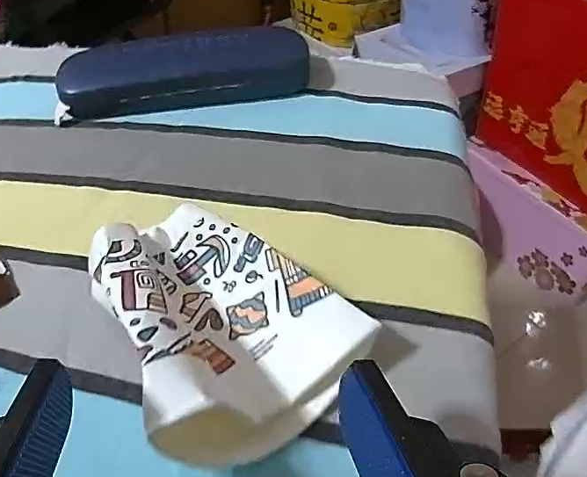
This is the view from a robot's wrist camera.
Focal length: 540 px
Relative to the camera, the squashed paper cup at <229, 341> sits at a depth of 6.6 inches.
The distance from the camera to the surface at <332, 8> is 36.0 inches.
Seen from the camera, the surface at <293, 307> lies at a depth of 6.7 inches.
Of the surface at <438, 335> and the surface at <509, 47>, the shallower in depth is the surface at <438, 335>.
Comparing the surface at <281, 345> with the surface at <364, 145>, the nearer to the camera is the surface at <281, 345>.
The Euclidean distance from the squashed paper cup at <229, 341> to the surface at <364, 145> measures 5.6 inches.
